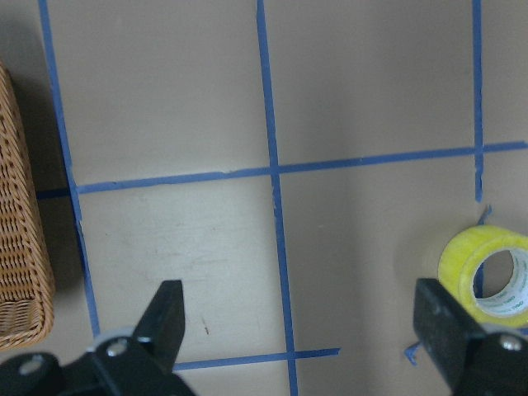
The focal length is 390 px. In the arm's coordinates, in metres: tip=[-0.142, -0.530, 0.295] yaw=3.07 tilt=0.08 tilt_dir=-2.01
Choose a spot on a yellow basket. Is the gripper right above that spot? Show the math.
Yellow basket: at (22, 318)
Where the gripper would land: (279, 195)
Error right in the picture ~ -0.290 m
Error up in the picture ~ -0.126 m
Picture right, in the arm's axes = (cos(yaw), sin(yaw)) = (cos(3.07), sin(3.07)) = (-0.997, 0.072)
Picture up, in the arm's axes = (-sin(yaw), cos(yaw)) = (-0.072, -0.997)
Move = error right * picture right + error up * picture up = -0.290 * (-0.997, 0.072) + (-0.126) * (-0.072, -0.997) = (0.298, 0.105) m
Goal = tip + move = (-0.142, -0.530) + (0.298, 0.105) = (0.156, -0.425) m
Length of the move = sqrt(0.298**2 + 0.105**2) = 0.316 m
Lined up (within 0.02 m)? 0.316 >= 0.02, so no
